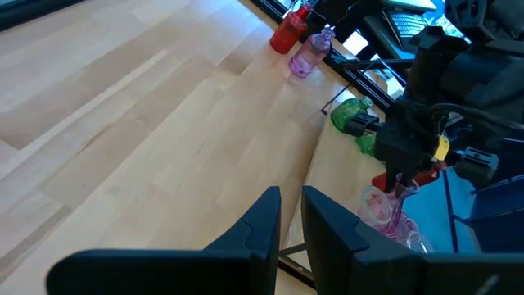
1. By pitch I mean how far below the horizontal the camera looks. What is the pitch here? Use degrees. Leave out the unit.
48
